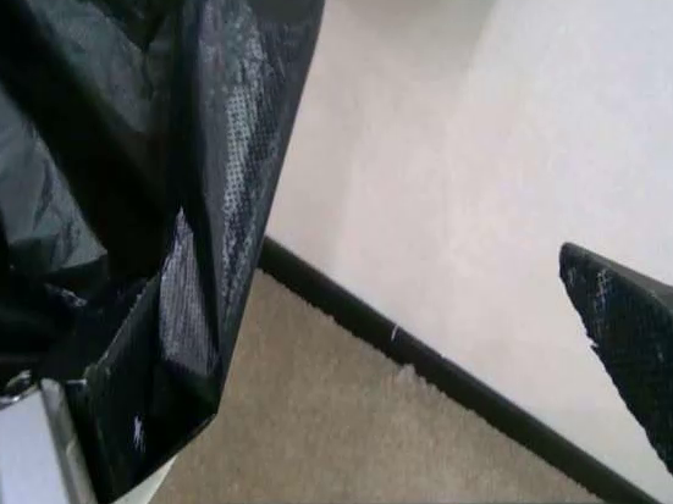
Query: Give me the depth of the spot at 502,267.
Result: The spot at 502,267 is at a depth of 45.8cm.
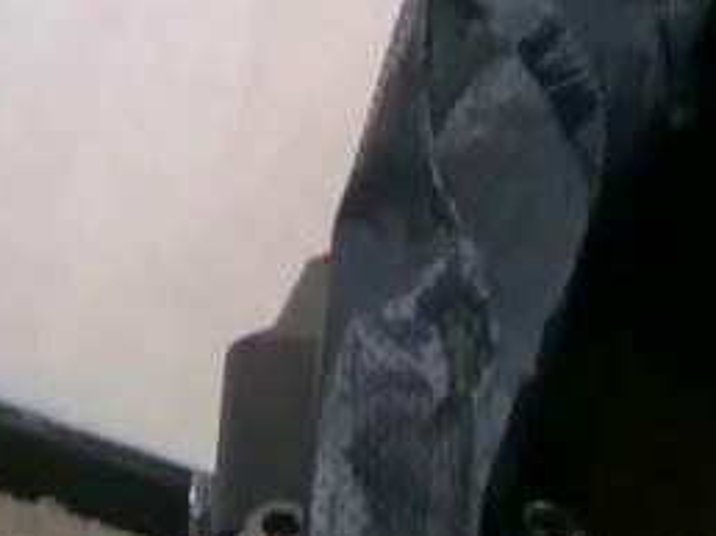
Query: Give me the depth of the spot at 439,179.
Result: The spot at 439,179 is at a depth of 9.0cm.
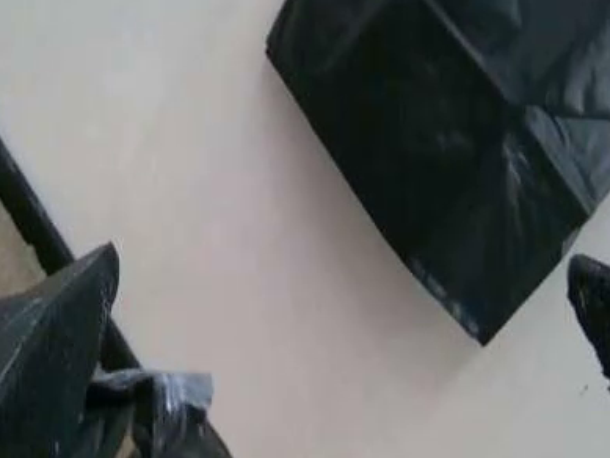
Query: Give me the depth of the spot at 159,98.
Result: The spot at 159,98 is at a depth of 57.4cm.
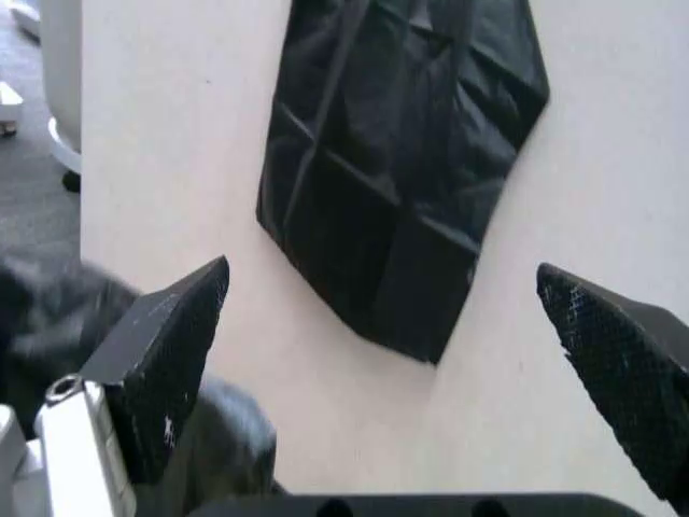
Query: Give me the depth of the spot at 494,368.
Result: The spot at 494,368 is at a depth of 41.2cm.
